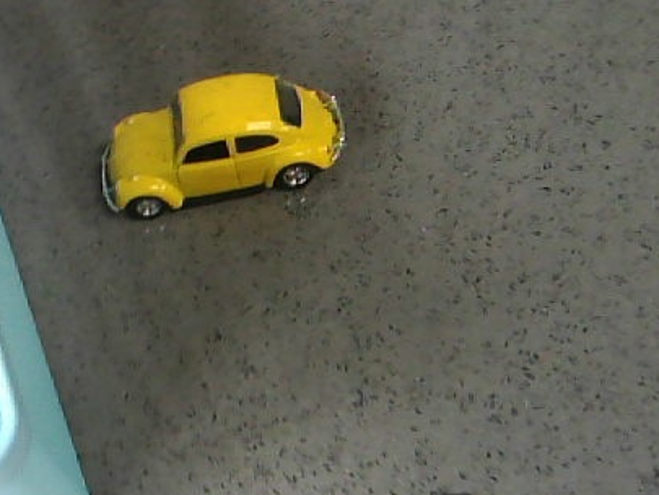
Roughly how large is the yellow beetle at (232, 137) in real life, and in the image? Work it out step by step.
Physical size: about 11.1 cm
Edge pixels: (104, 163), (341, 115)
Size in the image = sqrt((341 - 104)^2 + (163 - 115)^2) = 242 px
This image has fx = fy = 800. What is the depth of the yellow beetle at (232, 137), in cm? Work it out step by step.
Distance = focal length * physical size / size in the image = 800 * 11.1 / 242 = 36.7 cm
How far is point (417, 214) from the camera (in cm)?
34.9
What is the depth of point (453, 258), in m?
0.336
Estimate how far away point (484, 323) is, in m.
0.320
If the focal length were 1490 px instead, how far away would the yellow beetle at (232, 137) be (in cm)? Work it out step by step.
Distance = focal length * physical size / size in the image = 1490 * 11.1 / 242 = 68.3 cm
